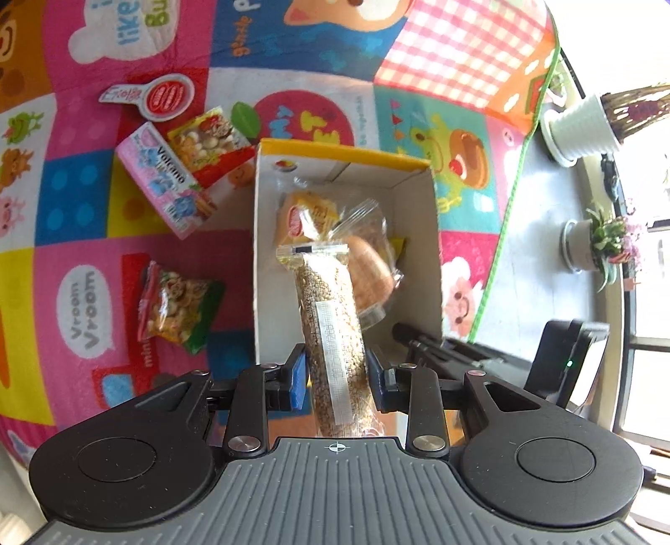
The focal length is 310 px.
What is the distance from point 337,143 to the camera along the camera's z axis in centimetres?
32.5

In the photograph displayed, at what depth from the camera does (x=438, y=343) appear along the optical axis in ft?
0.83

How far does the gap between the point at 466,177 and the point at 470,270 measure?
0.428 ft

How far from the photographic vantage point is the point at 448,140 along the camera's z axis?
38.0cm

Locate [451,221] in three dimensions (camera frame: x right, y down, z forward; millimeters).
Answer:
(148, -70, 374)

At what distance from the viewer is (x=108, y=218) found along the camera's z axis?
246 millimetres

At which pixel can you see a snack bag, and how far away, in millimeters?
[210, 134], 266 millimeters

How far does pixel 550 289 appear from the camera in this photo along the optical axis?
4.049ft

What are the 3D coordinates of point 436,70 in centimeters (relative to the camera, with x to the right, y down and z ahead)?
(13.5, -27.7, 33.3)

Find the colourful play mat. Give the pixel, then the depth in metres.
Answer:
(84, 201), 0.236 metres

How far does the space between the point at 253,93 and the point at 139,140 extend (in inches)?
5.42

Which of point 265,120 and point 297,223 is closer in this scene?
point 297,223

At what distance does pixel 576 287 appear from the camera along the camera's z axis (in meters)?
1.32

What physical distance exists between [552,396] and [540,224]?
1.42m

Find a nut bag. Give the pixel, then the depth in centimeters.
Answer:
(176,306), 25.2 centimeters

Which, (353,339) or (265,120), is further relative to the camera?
(265,120)

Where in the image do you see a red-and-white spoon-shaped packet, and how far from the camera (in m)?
(155, 97), 0.248 m

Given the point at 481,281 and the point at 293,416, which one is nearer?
the point at 293,416

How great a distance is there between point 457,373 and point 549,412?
0.13 m

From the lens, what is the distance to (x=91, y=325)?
236mm

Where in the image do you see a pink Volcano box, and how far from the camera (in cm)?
(168,185), 24.9 cm

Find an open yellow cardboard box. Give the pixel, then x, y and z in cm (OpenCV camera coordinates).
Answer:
[348, 153], at (1.0, -10.6, 25.2)

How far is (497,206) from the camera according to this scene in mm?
410
